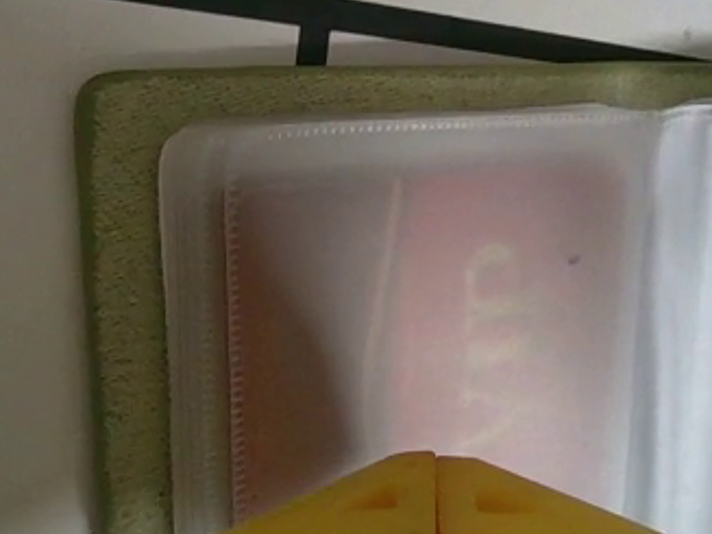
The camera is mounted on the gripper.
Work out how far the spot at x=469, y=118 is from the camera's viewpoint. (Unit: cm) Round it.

About 10 cm.

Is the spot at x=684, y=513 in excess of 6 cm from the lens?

yep

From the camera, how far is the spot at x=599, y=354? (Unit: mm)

It's 121 mm away.

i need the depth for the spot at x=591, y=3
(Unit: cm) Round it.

Its depth is about 12 cm.

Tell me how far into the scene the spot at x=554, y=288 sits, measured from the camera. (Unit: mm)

I'd estimate 114 mm.

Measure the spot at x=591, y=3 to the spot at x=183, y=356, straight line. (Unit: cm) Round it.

7 cm or so.

